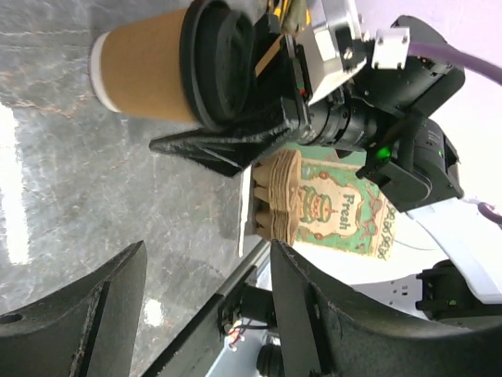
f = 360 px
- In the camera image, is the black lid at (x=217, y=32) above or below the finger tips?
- In the camera image, the black lid at (x=217, y=32) is above the finger tips.
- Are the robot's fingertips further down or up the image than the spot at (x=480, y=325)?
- The robot's fingertips are further up in the image.
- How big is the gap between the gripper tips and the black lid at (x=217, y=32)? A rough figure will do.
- The distance from the fingertips to the black lid at (x=217, y=32) is 14 cm.
